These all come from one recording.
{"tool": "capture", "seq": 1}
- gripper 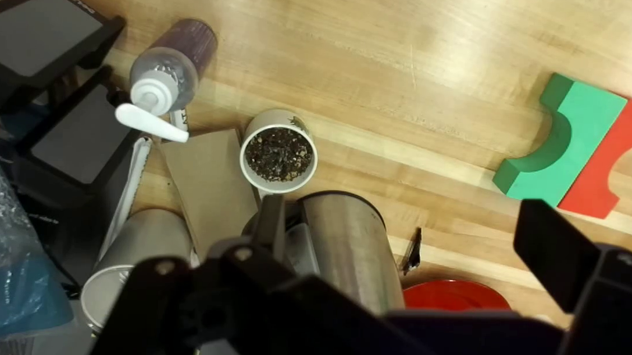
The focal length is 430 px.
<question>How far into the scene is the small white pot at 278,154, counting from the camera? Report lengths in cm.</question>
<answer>Somewhere near 45.9 centimeters.</answer>
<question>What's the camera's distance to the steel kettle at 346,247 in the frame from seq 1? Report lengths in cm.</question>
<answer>About 46.4 centimeters.</answer>
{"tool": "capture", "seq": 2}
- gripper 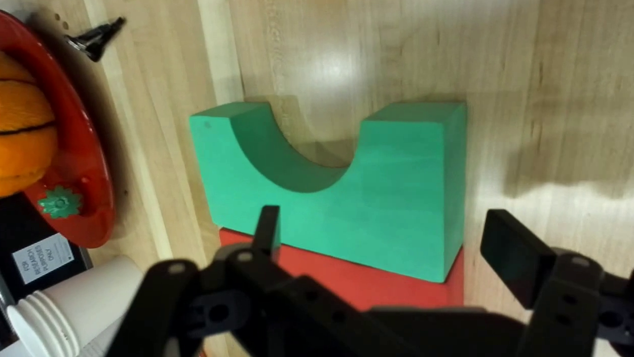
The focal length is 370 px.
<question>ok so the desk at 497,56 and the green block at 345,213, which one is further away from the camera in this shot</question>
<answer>the green block</answer>
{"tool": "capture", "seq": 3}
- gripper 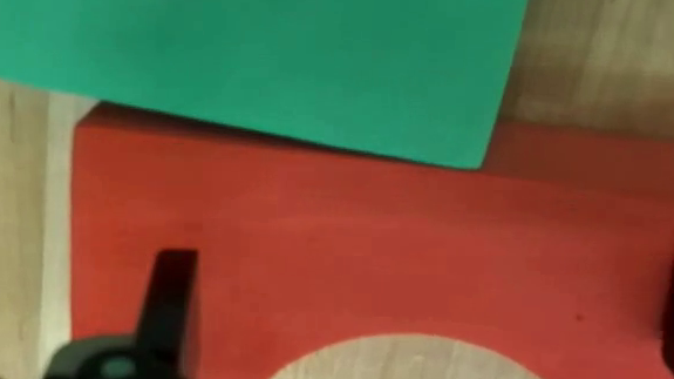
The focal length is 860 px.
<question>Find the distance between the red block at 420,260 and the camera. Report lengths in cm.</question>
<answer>16.5 centimeters or so.</answer>
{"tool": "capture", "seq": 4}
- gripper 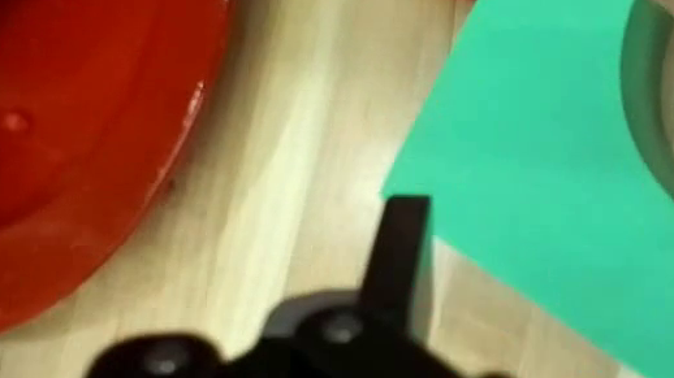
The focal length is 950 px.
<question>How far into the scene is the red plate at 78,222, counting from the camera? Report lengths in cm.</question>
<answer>Depth: 32.5 centimeters.</answer>
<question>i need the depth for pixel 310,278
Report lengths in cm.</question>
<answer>Roughly 29.8 centimeters from the viewpoint.</answer>
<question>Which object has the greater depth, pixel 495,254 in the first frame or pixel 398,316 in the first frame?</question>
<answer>Pixel 495,254 in the first frame is further.</answer>
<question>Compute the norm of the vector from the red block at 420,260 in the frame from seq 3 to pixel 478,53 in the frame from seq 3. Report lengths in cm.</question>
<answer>About 4.1 centimeters, straight-line.</answer>
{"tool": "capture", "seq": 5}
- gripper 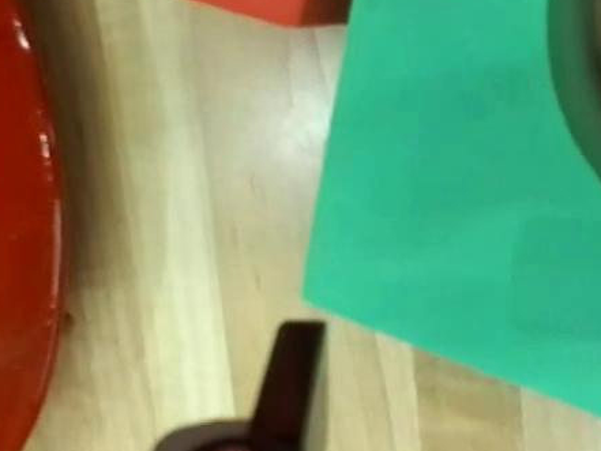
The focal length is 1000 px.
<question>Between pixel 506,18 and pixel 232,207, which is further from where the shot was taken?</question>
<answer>It's pixel 232,207.</answer>
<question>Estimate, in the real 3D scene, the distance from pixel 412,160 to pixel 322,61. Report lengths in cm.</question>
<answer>approx 5.8 centimeters</answer>
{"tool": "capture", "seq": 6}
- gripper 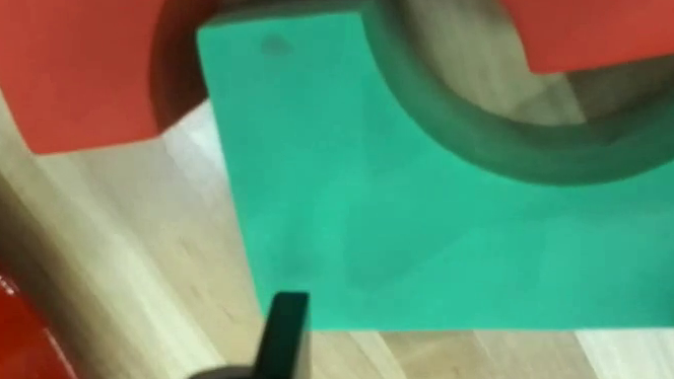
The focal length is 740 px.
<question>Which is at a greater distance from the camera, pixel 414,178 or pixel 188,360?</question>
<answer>Pixel 188,360 is more distant.</answer>
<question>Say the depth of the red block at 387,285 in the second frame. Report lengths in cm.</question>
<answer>18.8 centimeters, roughly.</answer>
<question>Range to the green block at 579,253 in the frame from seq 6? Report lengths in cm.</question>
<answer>Its depth is about 15.6 centimeters.</answer>
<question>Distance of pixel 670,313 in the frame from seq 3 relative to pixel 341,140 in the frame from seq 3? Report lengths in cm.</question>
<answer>That's roughly 6.9 centimeters.</answer>
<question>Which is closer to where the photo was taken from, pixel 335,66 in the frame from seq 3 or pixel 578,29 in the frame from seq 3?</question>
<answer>It's pixel 335,66 in the frame from seq 3.</answer>
